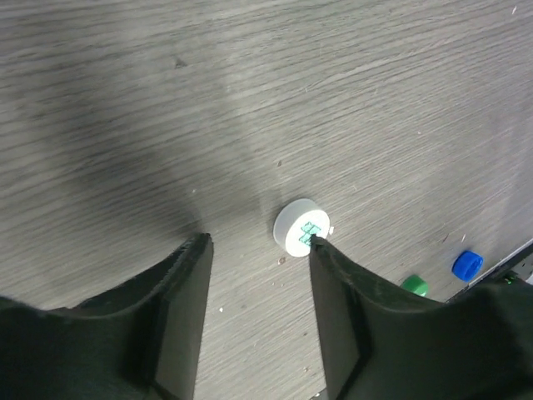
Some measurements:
Prompt: To tow the blue cap @ <467, 266> toward the nearer side edge of the picture, do you pull it right?
Response: yes

Prompt: Suppose a leash fixed at the camera lets a toy go as far as the blue cap @ <467, 266> at most. Could the toy get to the small round white plastic cap @ <302, 220>?
Response: yes

Prompt: Suppose a light puff of air blows the small round white plastic cap @ <302, 220> slightly toward the camera's left. Do the small round white plastic cap @ <302, 220> and the blue cap @ <467, 266> end up closer together or further apart?
Response: further apart

